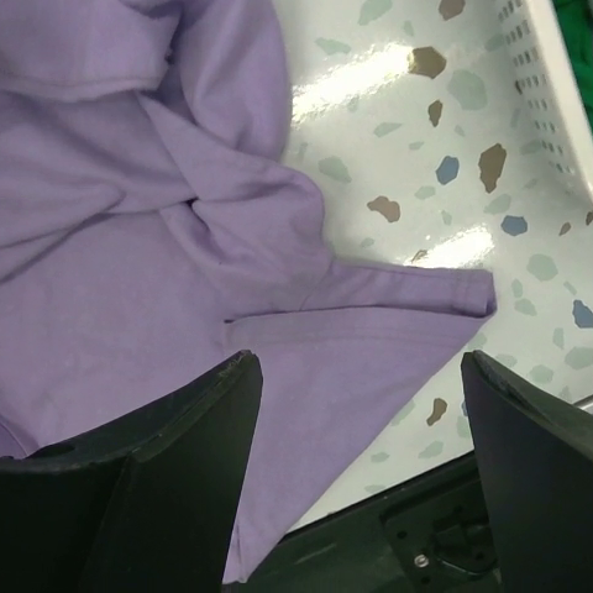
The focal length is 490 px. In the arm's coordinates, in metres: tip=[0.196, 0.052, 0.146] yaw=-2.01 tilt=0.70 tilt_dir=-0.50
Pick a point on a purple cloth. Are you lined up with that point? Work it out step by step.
Purple cloth: pixel (141, 243)
Where the gripper would land, going straight down: (350, 293)
Gap right in the picture ≈ -0.117 m
Gap up in the picture ≈ 0.030 m
Picture right, in the arm's axes = (cos(yaw), sin(yaw)) = (cos(-2.01), sin(-2.01)) = (-0.425, -0.905)
Picture up, in the arm's axes = (-sin(yaw), cos(yaw)) = (0.905, -0.425)
Move = gap right × picture right + gap up × picture up = -0.117 × (-0.425, -0.905) + 0.030 × (0.905, -0.425) = (0.077, 0.093) m
Target = tip + move = (0.196, 0.052) + (0.077, 0.093) = (0.273, 0.145) m
Distance to move = √(0.077² + 0.093²) = 0.121 m
Lined up (within 0.02 m)? 0.121 ≥ 0.02, so no
